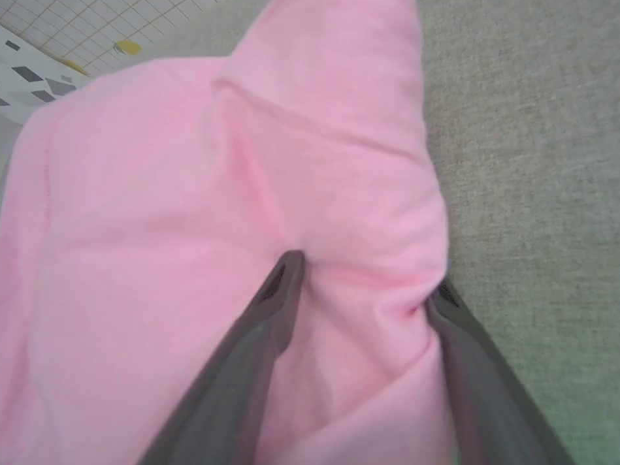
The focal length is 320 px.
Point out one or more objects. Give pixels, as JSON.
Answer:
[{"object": "garment", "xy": [189, 192]}]

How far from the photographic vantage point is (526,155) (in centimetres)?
8.8

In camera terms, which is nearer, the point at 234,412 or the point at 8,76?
the point at 234,412

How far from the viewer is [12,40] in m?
0.942

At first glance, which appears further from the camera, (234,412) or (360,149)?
(360,149)

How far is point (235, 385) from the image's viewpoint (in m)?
0.068

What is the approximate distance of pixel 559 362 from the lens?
71 mm

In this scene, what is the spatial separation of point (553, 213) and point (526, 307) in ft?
0.087

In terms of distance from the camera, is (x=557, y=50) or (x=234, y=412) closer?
(x=234, y=412)

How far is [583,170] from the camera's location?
7.9cm

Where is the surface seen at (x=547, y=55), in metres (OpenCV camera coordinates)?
(0.076, -0.057, 0.094)

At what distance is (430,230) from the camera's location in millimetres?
88

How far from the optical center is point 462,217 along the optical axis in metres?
0.094

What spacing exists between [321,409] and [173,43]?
0.302 metres

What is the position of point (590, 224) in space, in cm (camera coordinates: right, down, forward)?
(7.2, -0.2, 7.4)

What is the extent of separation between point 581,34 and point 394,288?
100 millimetres

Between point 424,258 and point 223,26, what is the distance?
0.233 metres

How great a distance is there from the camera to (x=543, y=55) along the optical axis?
0.095 meters
